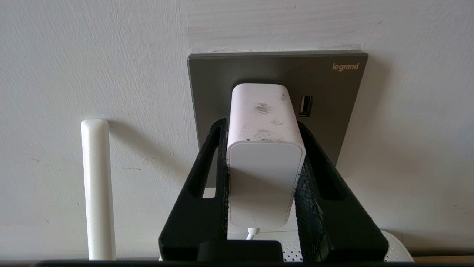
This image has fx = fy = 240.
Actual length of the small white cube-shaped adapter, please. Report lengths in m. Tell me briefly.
Maybe 0.070 meters.
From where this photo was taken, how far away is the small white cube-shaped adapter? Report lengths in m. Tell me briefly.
Estimated at 0.091 meters.
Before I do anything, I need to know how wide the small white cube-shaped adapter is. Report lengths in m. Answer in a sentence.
It measures about 0.030 meters.
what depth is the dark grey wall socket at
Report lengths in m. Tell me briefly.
0.120 meters, roughly.
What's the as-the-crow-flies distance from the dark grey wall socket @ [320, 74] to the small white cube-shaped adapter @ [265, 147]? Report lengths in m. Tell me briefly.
roughly 0.054 meters
